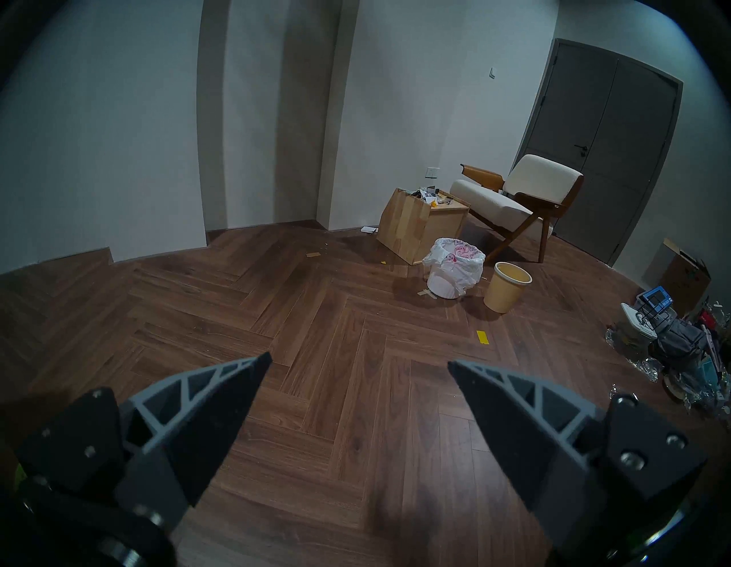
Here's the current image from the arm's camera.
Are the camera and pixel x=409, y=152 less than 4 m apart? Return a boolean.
True

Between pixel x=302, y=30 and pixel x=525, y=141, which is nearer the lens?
Pixel x=302, y=30.

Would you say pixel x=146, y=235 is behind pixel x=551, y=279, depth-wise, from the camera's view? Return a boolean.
False

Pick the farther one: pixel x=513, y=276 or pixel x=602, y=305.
Pixel x=602, y=305.

